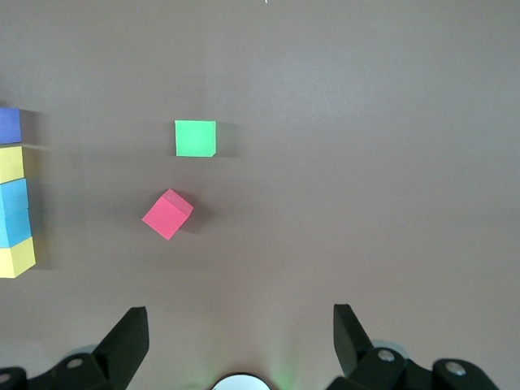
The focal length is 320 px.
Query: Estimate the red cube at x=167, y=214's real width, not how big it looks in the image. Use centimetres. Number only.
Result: 8.0
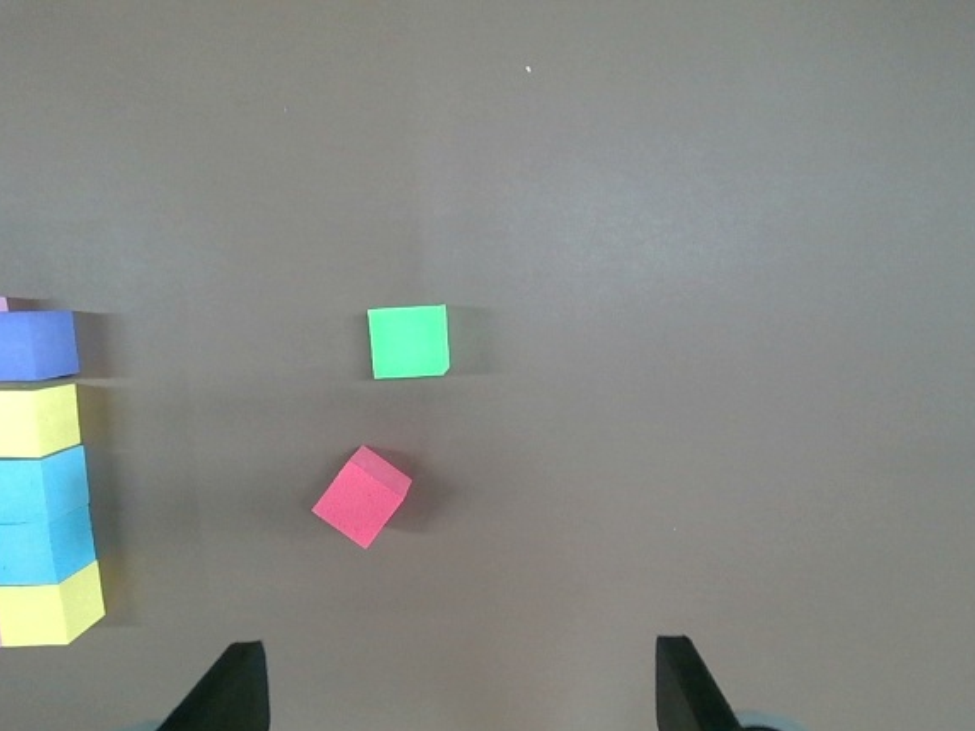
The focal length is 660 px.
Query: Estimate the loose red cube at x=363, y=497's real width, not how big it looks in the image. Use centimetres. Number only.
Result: 6.0
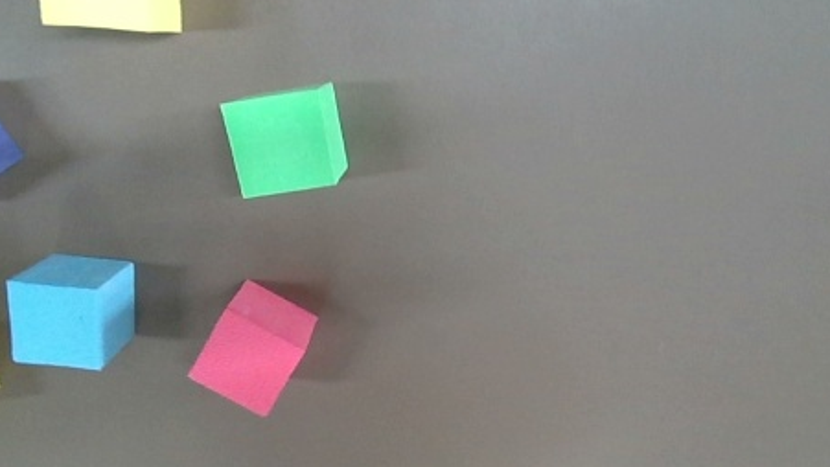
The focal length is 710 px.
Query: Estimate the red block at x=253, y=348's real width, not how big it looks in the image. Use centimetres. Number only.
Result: 6.1
